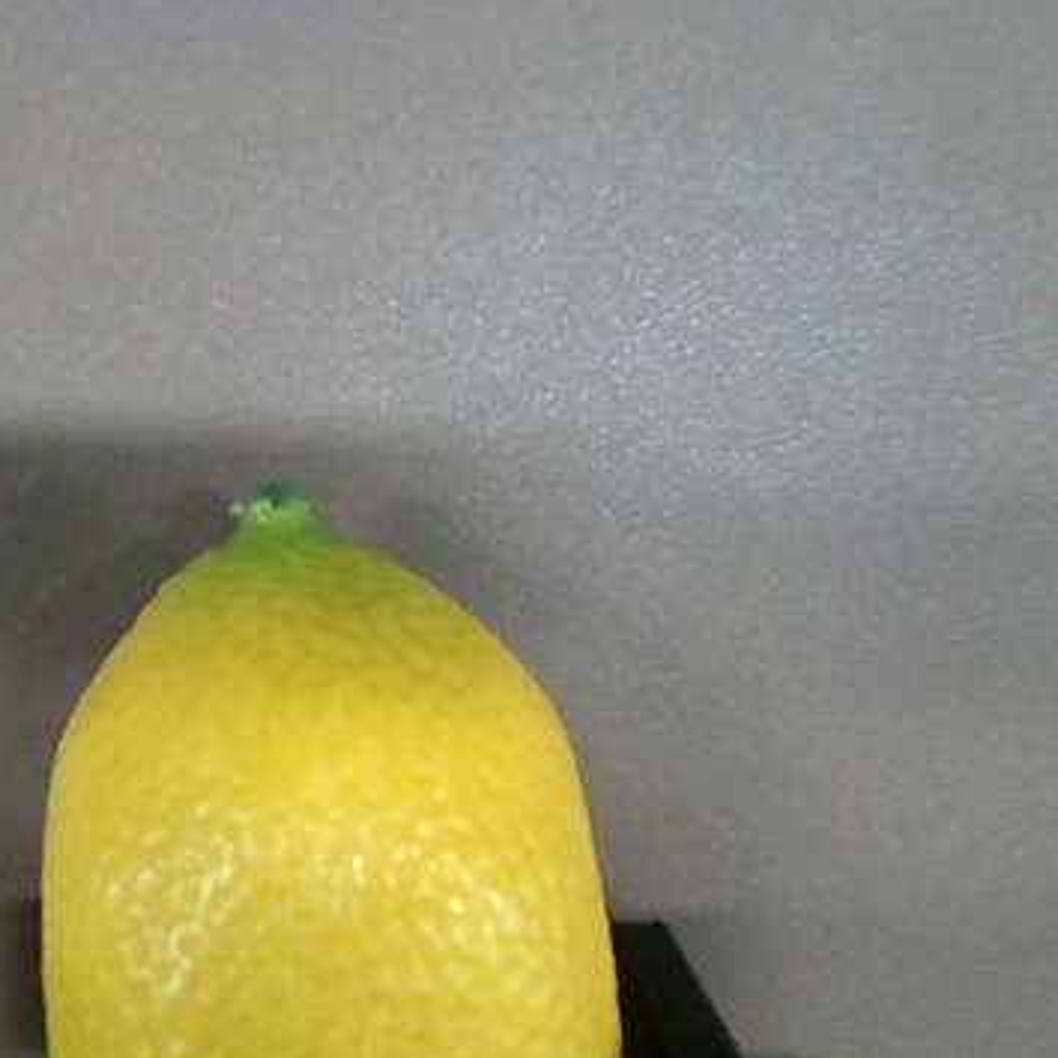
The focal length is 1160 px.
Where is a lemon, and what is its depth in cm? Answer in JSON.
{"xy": [330, 939], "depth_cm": 9.8}
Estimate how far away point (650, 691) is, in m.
0.154
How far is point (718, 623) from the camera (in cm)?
15.3
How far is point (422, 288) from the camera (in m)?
0.150
